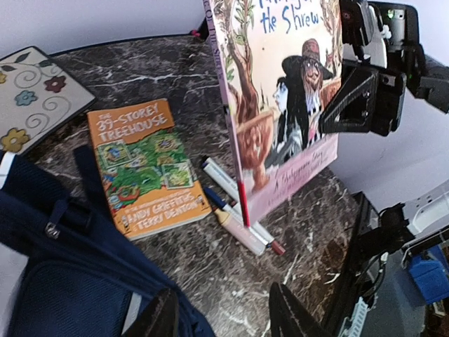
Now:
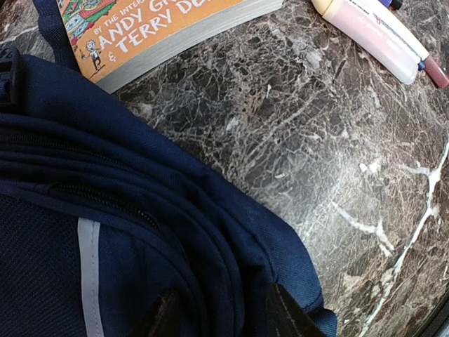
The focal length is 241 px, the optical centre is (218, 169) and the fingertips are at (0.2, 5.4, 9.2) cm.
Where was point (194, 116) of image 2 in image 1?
[161, 264]
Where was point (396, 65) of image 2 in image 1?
[253, 247]
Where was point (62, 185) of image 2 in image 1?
[123, 279]
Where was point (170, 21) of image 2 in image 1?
[161, 220]
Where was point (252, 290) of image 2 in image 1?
[195, 335]
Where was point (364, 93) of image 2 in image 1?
[236, 260]
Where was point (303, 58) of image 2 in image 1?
[209, 244]
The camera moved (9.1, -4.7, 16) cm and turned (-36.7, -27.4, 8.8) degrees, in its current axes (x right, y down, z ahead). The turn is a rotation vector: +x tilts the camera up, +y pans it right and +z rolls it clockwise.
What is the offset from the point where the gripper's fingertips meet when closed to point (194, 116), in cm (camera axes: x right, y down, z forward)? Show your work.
In image 1: (161, 264)
Lens distortion: too large to triangulate
Estimated depth ~ 13.4 cm
Right of the camera = (x - centre x) * depth / focal length = (194 - 218) * 13.4 / 241 = -1.3 cm
Down from the camera = (y - centre y) * depth / focal length = (116 - 169) * 13.4 / 241 = -2.9 cm
Offset = (right, down, depth) - fingertips = (-1.3, -2.9, 13.4) - (0.2, 5.4, 9.2) = (-1.5, -8.3, 4.2) cm
Would closing now pinch that exact spot? no
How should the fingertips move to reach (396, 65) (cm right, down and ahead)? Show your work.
In image 1: (253, 247)
Lens distortion: too large to triangulate
Estimated depth ~ 12.3 cm
Right of the camera ~ 12.3 cm
Down from the camera ~ -7.1 cm
Offset = (right, down, depth) - fingertips = (12.3, -7.1, 12.3) - (0.2, 5.4, 9.2) = (12.1, -12.5, 3.1) cm
Would closing now pinch that exact spot? no
